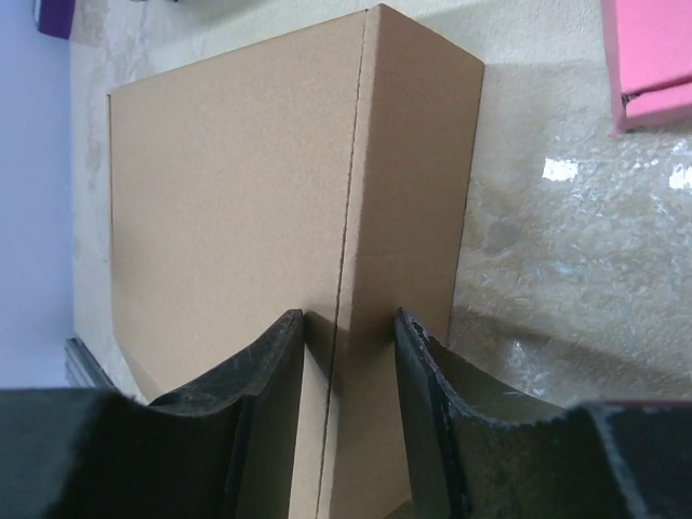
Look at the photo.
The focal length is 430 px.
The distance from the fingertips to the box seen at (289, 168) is 5.6 cm.
